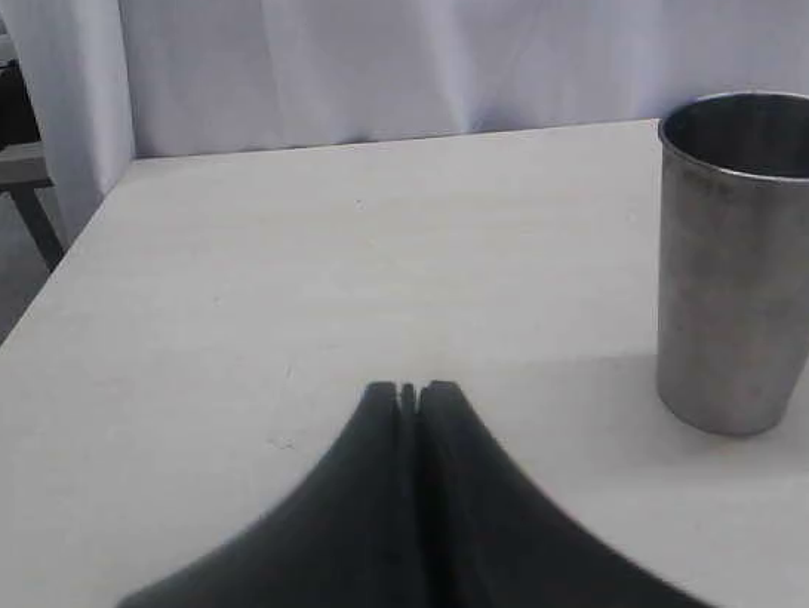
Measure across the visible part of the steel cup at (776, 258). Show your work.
Real size ≈ 15.1 cm
Edges: (776, 423), (778, 94)
Size in pixels = √((778 − 776)² + (423 − 94)²) = 329 px
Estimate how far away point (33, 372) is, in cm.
43.4
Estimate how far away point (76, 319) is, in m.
0.478
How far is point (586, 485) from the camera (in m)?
0.327
